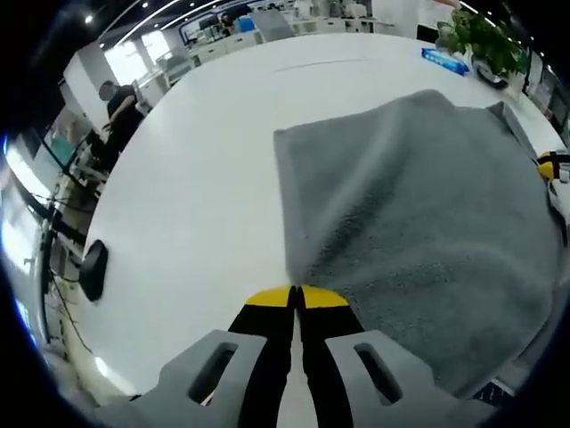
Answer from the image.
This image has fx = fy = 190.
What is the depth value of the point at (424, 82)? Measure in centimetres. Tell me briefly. 25.2 cm, roughly.
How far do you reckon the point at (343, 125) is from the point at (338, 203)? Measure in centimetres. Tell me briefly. Roughly 10.3 cm in a straight line.
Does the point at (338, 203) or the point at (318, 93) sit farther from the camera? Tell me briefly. Probably the point at (318, 93).
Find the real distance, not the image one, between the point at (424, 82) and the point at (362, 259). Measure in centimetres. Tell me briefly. roughly 39.2 cm
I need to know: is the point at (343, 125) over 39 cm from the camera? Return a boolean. False
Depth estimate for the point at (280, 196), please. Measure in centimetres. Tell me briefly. The camera is 16.9 cm from the point at (280, 196).
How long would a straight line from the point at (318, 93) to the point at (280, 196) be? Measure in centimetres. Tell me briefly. Roughly 20.1 cm in a straight line.
